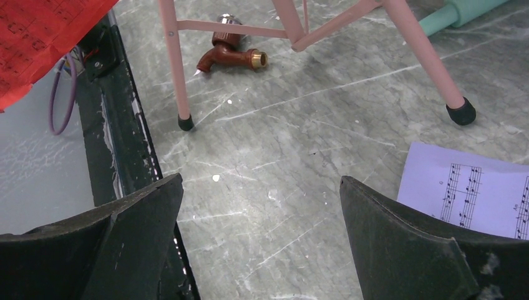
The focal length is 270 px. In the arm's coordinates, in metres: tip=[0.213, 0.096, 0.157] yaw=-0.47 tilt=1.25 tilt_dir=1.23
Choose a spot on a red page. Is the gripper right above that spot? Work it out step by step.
Red page: pixel (45, 25)
Where the gripper would land: (317, 214)
Gap right in the picture: about -0.205 m
Gap up in the picture: about 0.159 m
Picture right, in the arm's axes = (cos(yaw), sin(yaw)) = (cos(-0.47), sin(-0.47)) = (0.892, -0.453)
Picture up, in the arm's axes = (-sin(yaw), cos(yaw)) = (0.453, 0.892)
Move = gap right * picture right + gap up * picture up = -0.205 * (0.892, -0.453) + 0.159 * (0.453, 0.892) = (-0.111, 0.235) m
New position = tip + move = (0.213, 0.096) + (-0.111, 0.235) = (0.102, 0.331) m
Distance to move = sqrt((-0.111)^2 + 0.235^2) = 0.260 m
Lined up (within 0.02 m)? 0.260 >= 0.02, so no
